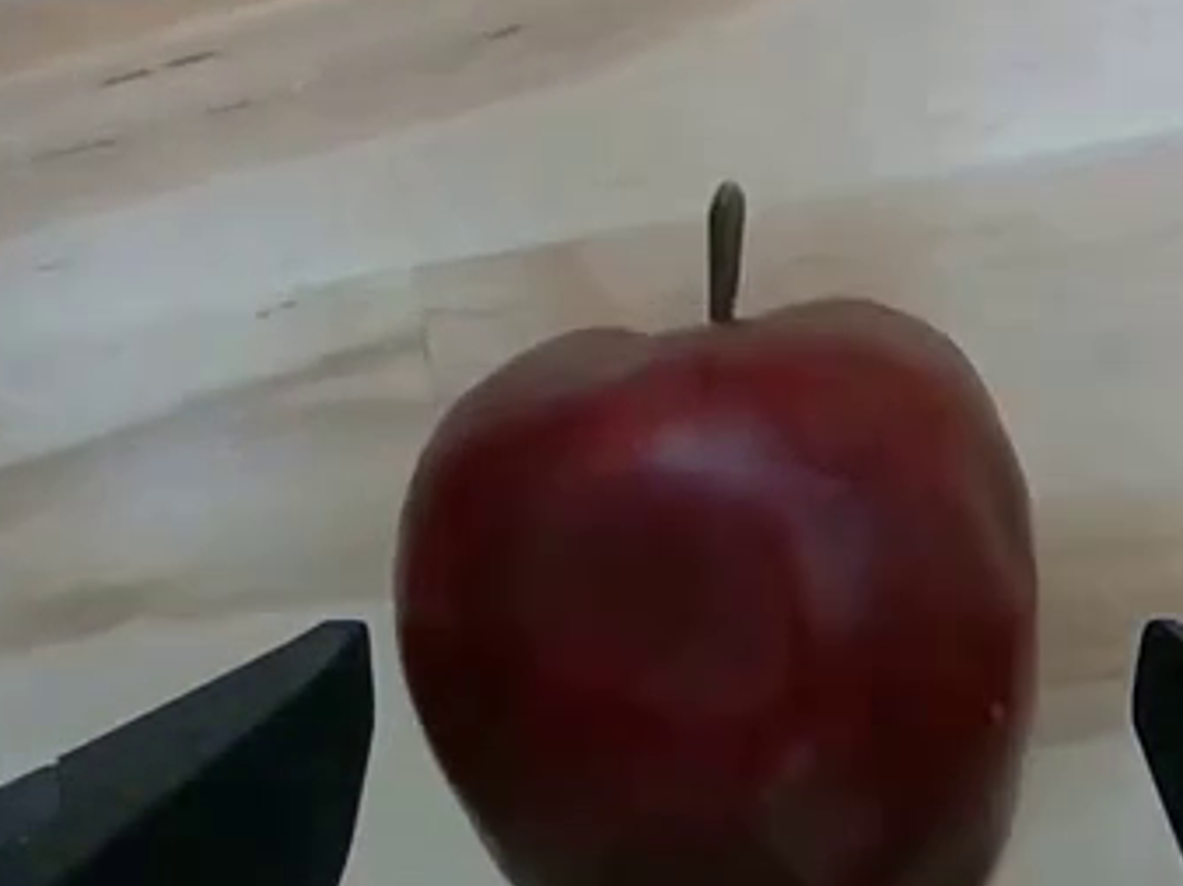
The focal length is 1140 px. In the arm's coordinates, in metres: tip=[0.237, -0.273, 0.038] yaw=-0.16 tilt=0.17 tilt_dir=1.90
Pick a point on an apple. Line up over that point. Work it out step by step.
Apple: at (719, 653)
Going straight down, the gripper lands at: (762, 667)
Offset right in the picture ≈ -0.003 m
Offset up in the picture ≈ 0.008 m
Picture right, in the arm's axes = (cos(yaw), sin(yaw)) = (cos(-0.16), sin(-0.16)) = (0.987, -0.159)
Picture up, in the arm's axes = (-sin(yaw), cos(yaw)) = (0.159, 0.987)
Move = offset right × picture right + offset up × picture up = -0.003 × (0.987, -0.159) + 0.008 × (0.159, 0.987) = (-0.002, 0.008) m
Target = tip + move = (0.237, -0.273) + (-0.002, 0.008) = (0.235, -0.265) m
Length of the move = √((-0.002)² + 0.008²) = 0.008 m
Lined up already (within 0.02 m)? 0.008 < 0.02, so yes
